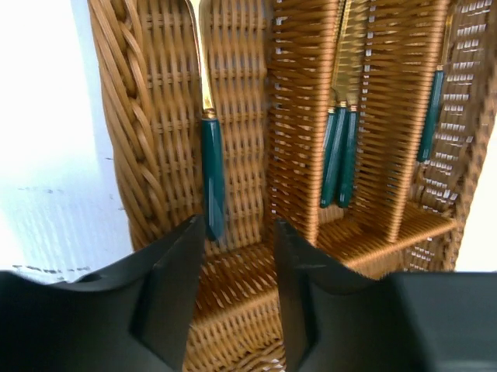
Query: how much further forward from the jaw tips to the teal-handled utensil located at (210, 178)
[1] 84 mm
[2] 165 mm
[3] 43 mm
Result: [3]
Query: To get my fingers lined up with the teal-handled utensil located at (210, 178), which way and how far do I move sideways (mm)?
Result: 18 mm to the left
